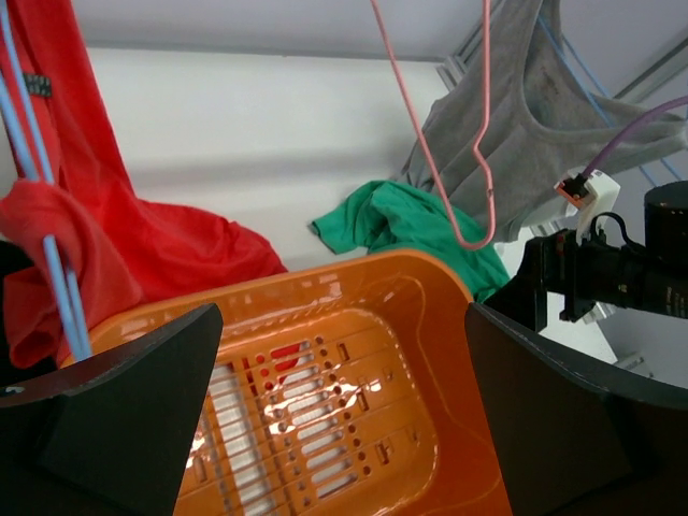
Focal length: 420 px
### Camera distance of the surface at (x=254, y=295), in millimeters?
The surface at (x=254, y=295) sits about 379 millimeters away.

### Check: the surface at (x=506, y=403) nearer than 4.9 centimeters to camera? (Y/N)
N.

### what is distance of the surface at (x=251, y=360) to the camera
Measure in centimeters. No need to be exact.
Estimated at 48 centimeters.

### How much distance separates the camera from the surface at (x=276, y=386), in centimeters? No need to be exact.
48 centimeters or so.

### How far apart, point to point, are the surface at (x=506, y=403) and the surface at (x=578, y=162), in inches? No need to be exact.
It comes to 18 inches.

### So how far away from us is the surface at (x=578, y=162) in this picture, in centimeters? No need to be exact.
That's 48 centimeters.

